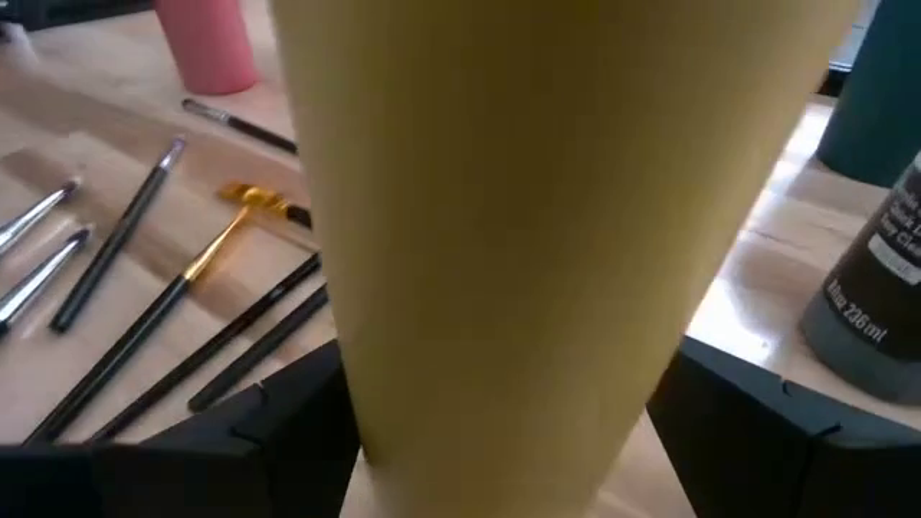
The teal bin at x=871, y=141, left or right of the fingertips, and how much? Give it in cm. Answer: right by 20.8
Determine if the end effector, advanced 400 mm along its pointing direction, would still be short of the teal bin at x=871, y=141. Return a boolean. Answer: false
